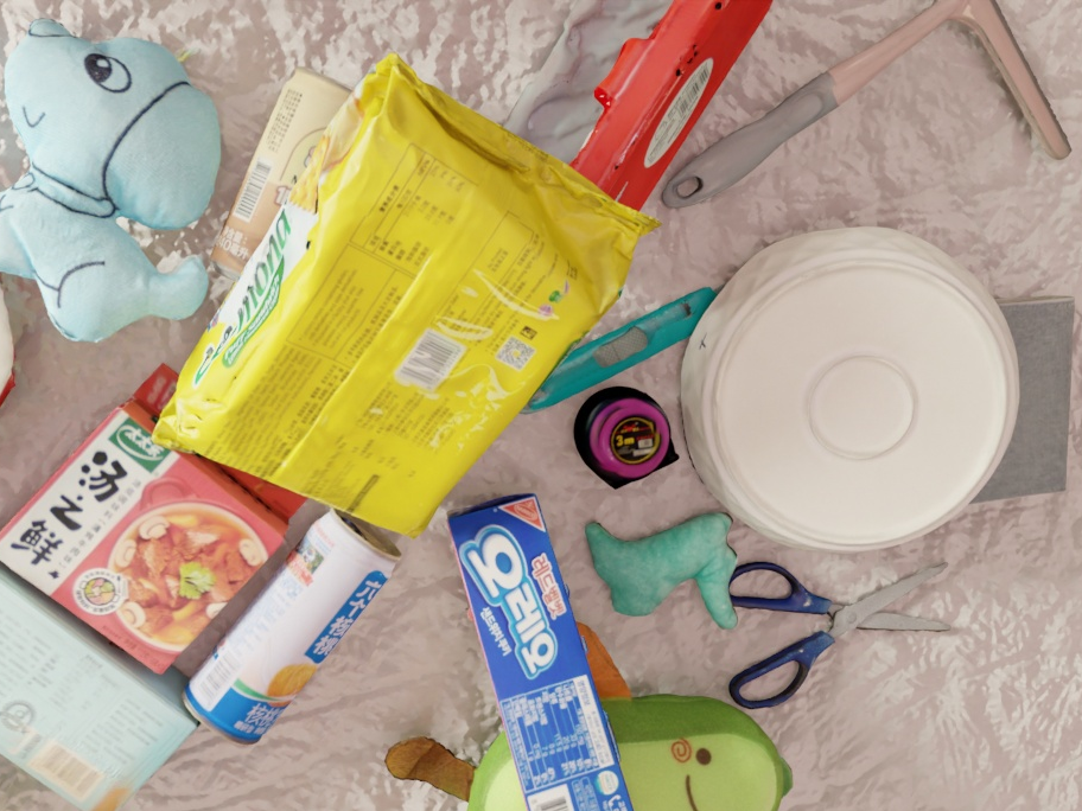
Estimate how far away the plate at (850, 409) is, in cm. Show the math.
Edge pixels: (679, 396), (1020, 396)
Real size across the line of sight: about 20.4 cm
Apparent size = 1020 - 679 = 341 px
Focal length: about 1090 px
Depth = focal length * real size / apparent size = 1090 * 20.4 / 341 = 65.2 cm
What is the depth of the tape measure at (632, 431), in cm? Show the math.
Edge pixels: (597, 391), (643, 478)
Real size across the line of sight: about 5.9 cm
Apparent size = sqrt((643 - 597)^2 + (478 - 391)^2) = 98 px
Depth = focal length * real size / apparent size = 1090 * 5.9 / 98 = 65.6 cm
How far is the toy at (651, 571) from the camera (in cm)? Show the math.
Edge pixels: (593, 565), (736, 565)
Real size across the line of sight: about 8.9 cm
Apparent size = 736 - 593 = 143 px
Depth = focal length * real size / apparent size = 1090 * 8.9 / 143 = 67.8 cm
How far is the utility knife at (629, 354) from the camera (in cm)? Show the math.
Edge pixels: (522, 411), (715, 291)
Real size across the line of sight: about 13.7 cm
Apparent size = sqrt((715 - 522)^2 + (411 - 291)^2) = 227 px
Depth = focal length * real size / apparent size = 1090 * 13.7 / 227 = 65.8 cm
